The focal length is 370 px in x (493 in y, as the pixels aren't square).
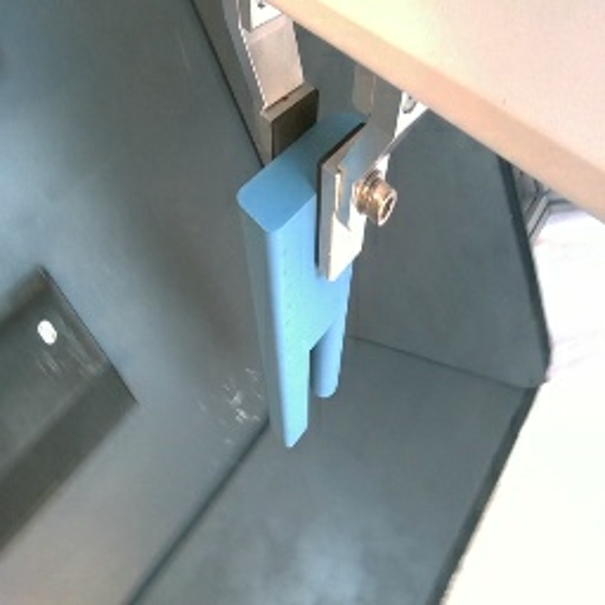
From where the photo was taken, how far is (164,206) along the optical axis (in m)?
0.343

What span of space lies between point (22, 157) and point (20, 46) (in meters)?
0.063

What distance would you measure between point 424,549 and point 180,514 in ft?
0.800

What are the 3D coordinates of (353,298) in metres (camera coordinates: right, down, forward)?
(0.067, -0.003, 0.430)

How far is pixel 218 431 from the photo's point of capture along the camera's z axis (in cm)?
38.3

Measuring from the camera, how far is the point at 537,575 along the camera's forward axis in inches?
15.15

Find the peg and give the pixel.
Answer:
(296, 308)

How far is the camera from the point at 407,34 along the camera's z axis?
7.1 cm

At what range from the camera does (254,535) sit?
0.362 meters

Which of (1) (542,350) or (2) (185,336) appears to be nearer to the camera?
(2) (185,336)

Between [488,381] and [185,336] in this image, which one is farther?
[488,381]

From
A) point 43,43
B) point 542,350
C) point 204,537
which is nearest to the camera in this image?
point 43,43

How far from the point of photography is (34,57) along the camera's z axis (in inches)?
11.20

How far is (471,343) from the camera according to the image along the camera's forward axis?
1.390 feet

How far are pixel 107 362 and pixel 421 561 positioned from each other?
328 mm

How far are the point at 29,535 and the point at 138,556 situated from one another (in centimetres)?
9.1

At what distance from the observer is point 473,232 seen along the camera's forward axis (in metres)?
0.376

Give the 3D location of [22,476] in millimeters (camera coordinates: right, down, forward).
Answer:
(-208, 99, 278)
